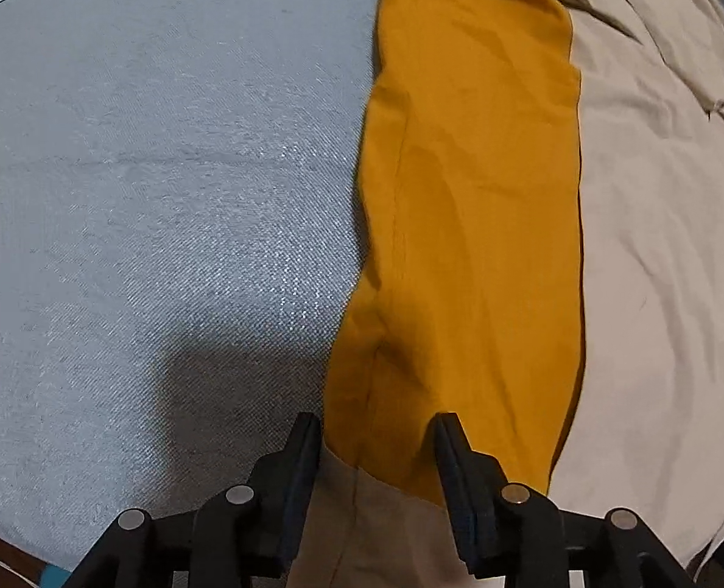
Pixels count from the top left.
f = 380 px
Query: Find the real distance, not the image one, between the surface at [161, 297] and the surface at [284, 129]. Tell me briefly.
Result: Around 3.1 in, point to point.
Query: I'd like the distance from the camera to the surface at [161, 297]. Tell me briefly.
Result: 4.8 in from the camera.
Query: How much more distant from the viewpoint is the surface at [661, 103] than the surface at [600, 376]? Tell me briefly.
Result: Depth difference is 1.0 in.
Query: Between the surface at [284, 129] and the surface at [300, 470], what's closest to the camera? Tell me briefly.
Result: The surface at [300, 470] is closest.
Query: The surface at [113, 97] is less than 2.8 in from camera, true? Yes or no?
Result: No.
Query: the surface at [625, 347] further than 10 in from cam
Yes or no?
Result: No.
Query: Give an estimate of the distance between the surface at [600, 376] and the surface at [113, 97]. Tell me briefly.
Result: Roughly 10.0 in.
